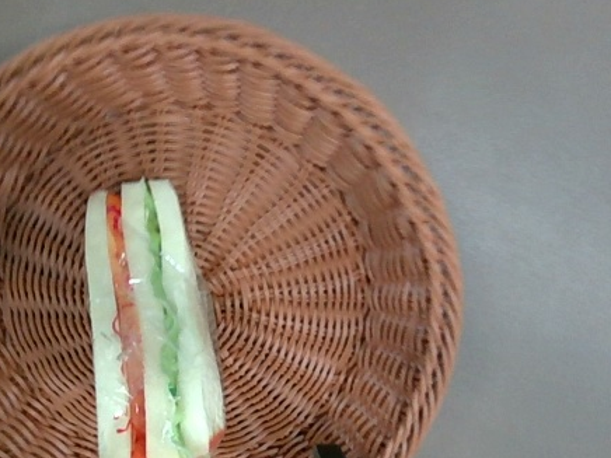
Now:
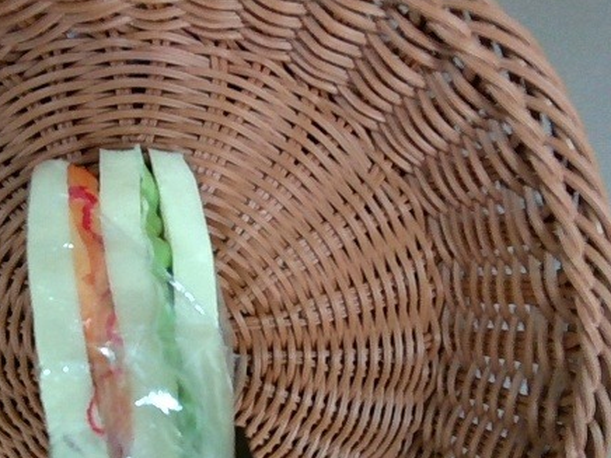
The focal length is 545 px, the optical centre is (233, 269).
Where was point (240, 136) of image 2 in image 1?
[215, 160]
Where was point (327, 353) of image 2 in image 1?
[290, 289]
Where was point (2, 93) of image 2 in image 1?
[72, 154]
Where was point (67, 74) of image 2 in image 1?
[109, 138]
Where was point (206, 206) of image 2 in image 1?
[199, 205]
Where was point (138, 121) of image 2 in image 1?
[153, 160]
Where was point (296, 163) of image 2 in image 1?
[251, 172]
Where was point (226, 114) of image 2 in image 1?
[204, 148]
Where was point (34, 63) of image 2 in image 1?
[89, 135]
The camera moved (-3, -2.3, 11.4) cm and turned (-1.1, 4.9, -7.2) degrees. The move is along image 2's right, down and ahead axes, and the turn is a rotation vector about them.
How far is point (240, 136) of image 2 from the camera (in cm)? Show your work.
Same point in image 1: (215, 160)
Lens distortion: small
With the camera's turn undone = (215, 160) rotated by (1.1, -4.9, 7.2) degrees = (183, 144)
Disparity in x = 183 - 240 = -57 px
Pixels from centre = 183 - 233 = -50 px
Depth = (focal length · move right - pixels from centre · move ahead) / disparity = (545 · (-3) - (-50) · 11.4) / (-57) = (-1635 - (-570)) / (-57) = -1065 / (-57) = 18.7 cm
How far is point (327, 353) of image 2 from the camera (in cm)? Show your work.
Same point in image 1: (290, 289)
Lens distortion: small
With the camera's turn undone = (290, 289) rotated by (1.1, -4.9, 7.2) degrees = (241, 283)
Disparity in x = 241 - 327 = -86 px
Pixels from centre = 241 - 233 = 8 px
Depth = (focal length · move right - pixels from centre · move ahead) / disparity = (545 · (-3) - 8 · 11.4) / (-86) = (-1635 - 91.2) / (-86) = -1726.2 / (-86) = 20.1 cm
